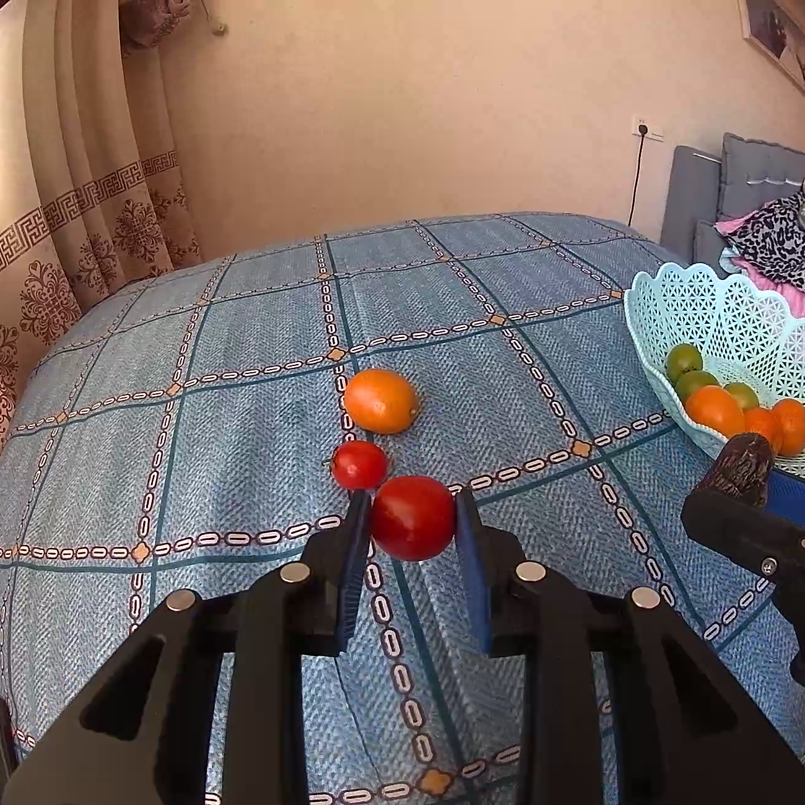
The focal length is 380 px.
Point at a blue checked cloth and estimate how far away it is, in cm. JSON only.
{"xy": [228, 384], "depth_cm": 24.9}
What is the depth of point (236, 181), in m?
0.865
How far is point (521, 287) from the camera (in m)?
0.327
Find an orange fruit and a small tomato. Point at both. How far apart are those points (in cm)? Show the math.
Orange fruit: pixel (381, 401), depth ≈ 20.2 cm
Small tomato: pixel (360, 465), depth ≈ 18.1 cm
Offset in the image plane ≈ 3.2 cm
Depth offset = 20.2 − 18.1 = 2.1 cm
Total distance = √(offset in the image plane² + depth offset²) = √(3.2² + 2.1²) = 3.8 cm
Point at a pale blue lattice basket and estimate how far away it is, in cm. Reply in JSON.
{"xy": [724, 310], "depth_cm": 24.2}
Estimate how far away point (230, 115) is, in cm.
72.5
